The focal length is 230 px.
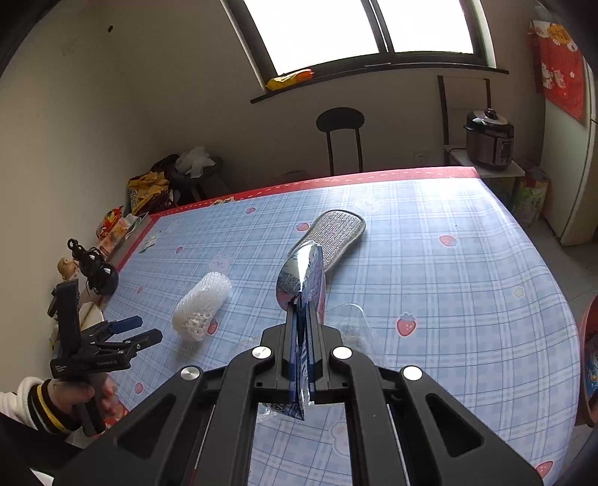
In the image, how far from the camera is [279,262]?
0.405 m

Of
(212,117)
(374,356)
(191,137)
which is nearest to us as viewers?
(374,356)

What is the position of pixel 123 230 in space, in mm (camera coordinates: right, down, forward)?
(-787, -83, 818)

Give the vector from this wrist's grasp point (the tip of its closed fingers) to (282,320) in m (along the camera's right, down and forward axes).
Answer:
(-0.023, 0.067, 0.192)

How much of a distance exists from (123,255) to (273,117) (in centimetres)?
102.3

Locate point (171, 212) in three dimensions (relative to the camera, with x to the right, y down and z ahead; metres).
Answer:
(-0.493, -0.141, 0.795)

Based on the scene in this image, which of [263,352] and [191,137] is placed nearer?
[263,352]

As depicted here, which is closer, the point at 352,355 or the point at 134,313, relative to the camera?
the point at 352,355

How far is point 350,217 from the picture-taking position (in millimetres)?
397

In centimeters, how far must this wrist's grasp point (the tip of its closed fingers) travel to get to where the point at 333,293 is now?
20.2

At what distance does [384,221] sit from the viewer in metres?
0.385

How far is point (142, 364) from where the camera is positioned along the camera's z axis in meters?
0.334

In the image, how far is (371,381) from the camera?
60 mm

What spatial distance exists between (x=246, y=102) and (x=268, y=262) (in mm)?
1099

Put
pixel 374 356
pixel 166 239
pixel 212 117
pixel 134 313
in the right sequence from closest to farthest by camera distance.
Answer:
pixel 374 356 < pixel 134 313 < pixel 166 239 < pixel 212 117

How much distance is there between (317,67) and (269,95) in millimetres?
322

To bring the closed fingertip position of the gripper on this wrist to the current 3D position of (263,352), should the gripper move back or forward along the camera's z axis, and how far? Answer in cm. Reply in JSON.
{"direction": "back", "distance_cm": 5.2}

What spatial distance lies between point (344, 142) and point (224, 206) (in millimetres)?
871

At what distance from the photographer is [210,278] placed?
0.359 m

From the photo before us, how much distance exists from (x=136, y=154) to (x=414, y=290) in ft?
5.189

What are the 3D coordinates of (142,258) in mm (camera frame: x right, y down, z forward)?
(-507, 32, 630)

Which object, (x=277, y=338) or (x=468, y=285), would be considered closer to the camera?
(x=277, y=338)

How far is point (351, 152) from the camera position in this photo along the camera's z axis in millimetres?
1232

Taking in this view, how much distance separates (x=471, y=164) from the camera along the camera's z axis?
85.8 centimetres

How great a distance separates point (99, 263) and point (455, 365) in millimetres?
867

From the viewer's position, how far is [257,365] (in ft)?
0.234

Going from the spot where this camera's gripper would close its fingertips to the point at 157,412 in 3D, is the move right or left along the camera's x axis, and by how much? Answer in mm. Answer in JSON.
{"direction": "left", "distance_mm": 42}
